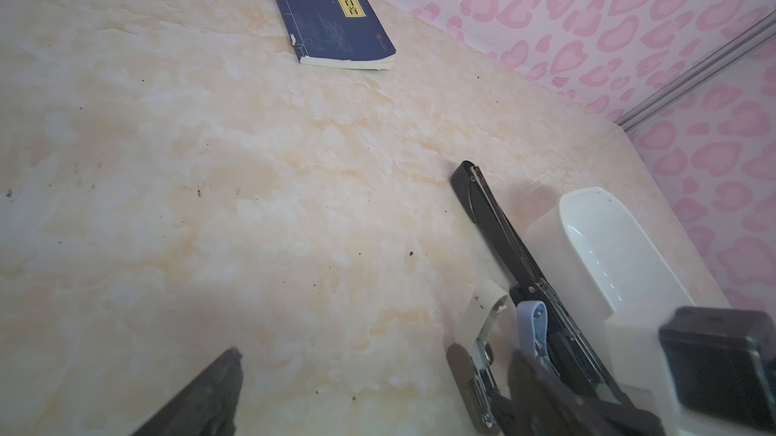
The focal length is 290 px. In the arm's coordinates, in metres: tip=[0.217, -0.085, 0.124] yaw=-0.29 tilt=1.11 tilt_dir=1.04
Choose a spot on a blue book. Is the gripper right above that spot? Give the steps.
Blue book: at (333, 24)
Where the gripper would land: (288, 388)
Offset right in the image ≈ -0.006 m (measured parallel to the ground, though from here the point appears right of the landing spot)
Offset up in the image ≈ 0.375 m
Image right, in the arm's axes = (cos(yaw), sin(yaw)) = (cos(-0.29), sin(-0.29)) = (0.958, -0.286)
Image up, in the arm's axes = (-sin(yaw), cos(yaw)) = (0.286, 0.958)
Move = offset right * image right + offset up * image up = -0.006 * (0.958, -0.286) + 0.375 * (0.286, 0.958) = (0.102, 0.361) m
Goal = tip + move = (0.217, -0.085) + (0.102, 0.361) = (0.319, 0.276) m
Length of the move = sqrt(0.102^2 + 0.361^2) = 0.375 m
Lined up (within 0.02 m)? 0.375 >= 0.02, so no
